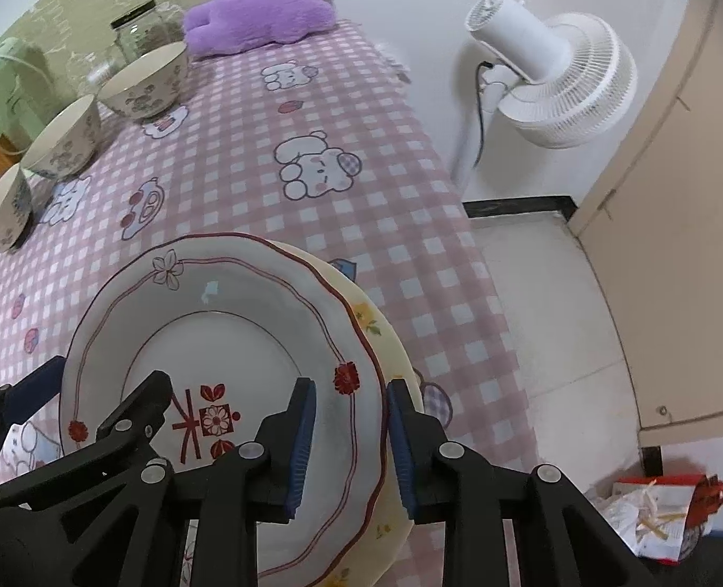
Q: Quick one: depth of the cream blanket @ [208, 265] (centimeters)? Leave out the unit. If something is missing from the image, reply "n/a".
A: n/a
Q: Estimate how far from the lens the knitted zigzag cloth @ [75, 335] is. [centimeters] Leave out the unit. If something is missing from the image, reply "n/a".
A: n/a
Q: The white floor fan @ [552, 83] nearer to the lens than the spot at pixel [270, 319]? If something is missing from the image, reply "n/a".
A: no
